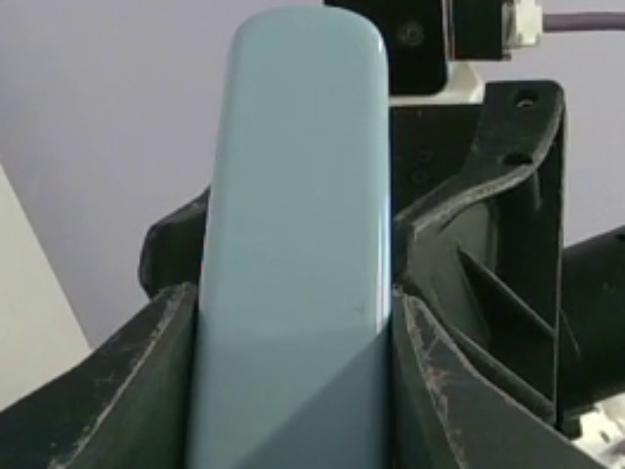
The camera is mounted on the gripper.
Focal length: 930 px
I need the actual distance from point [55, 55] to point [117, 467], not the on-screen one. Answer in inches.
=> Just about 30.4 inches.
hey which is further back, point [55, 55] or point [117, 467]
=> That's point [55, 55].
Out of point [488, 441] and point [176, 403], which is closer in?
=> Point [488, 441].
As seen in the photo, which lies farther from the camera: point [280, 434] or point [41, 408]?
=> Point [280, 434] is further away.
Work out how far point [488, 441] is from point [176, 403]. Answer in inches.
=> Just about 2.0 inches.
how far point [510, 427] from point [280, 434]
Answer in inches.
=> Best guess: 1.5 inches.
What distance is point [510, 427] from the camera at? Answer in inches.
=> Looks like 3.6 inches.
